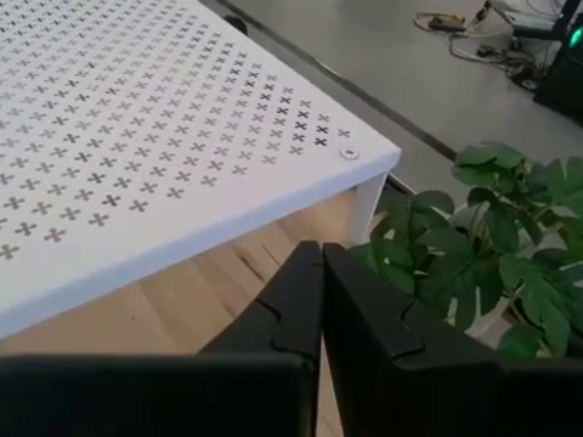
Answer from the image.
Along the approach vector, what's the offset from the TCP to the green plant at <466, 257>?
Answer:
About 14.5 centimeters, forward only.
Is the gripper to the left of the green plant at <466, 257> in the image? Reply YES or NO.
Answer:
YES
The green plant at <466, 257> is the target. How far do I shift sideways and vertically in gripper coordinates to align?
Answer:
Go 9.9 centimeters right and 8.1 centimeters down.
